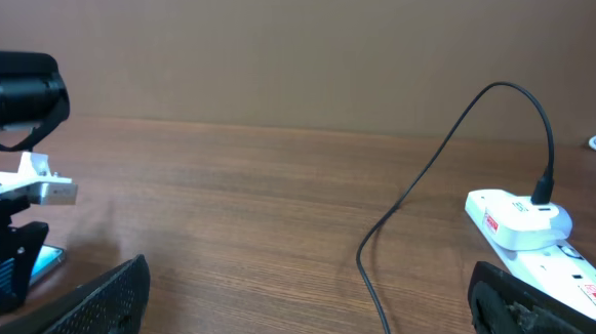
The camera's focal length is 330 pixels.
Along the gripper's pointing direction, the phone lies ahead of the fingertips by 0.20 m.
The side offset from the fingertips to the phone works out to 0.27 m left.
